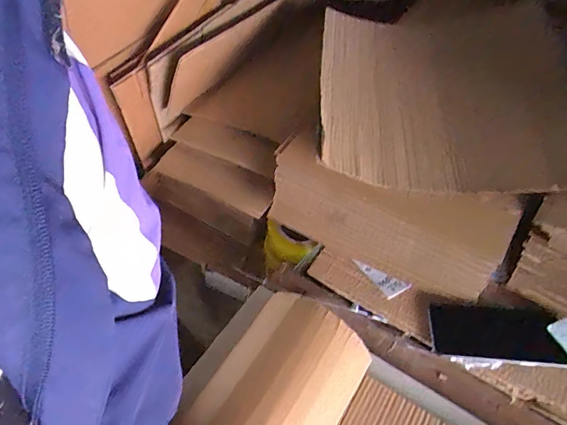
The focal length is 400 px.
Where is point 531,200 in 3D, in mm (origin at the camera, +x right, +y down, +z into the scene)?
(330, -16, 556)

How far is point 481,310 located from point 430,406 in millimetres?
150

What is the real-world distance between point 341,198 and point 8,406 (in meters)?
0.52

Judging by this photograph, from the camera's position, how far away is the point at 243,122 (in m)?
0.95

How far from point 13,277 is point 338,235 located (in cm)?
55.1

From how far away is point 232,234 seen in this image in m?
0.84

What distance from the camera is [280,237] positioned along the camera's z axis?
30.64 inches

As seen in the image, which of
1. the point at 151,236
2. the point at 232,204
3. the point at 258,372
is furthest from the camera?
the point at 232,204

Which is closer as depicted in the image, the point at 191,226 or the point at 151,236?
the point at 151,236

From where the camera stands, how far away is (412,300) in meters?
0.59

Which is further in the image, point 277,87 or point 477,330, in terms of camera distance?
point 277,87

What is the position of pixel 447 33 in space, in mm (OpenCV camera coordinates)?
(174, -190, 437)

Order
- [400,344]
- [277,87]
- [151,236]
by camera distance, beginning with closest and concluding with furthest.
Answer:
[151,236]
[400,344]
[277,87]

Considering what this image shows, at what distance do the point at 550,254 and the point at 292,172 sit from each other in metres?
0.38

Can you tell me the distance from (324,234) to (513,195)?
27.0 cm

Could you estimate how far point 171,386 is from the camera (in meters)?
0.34

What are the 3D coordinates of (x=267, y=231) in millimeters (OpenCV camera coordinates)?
(-33, 37, 786)

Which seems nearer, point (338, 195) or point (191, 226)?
point (338, 195)

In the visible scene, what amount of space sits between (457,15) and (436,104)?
25.7 cm

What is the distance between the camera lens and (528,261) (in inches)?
23.09

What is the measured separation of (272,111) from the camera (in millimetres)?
932

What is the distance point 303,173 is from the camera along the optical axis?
2.122 ft

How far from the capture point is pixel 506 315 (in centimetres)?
57.3
